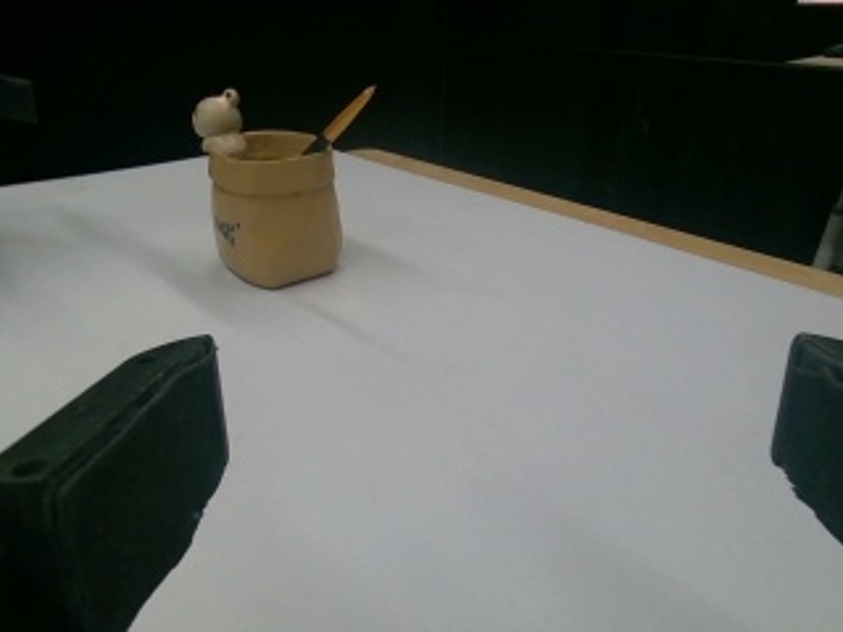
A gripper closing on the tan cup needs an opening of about 0.07 metres.
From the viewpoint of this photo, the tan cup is 0.32 metres away.
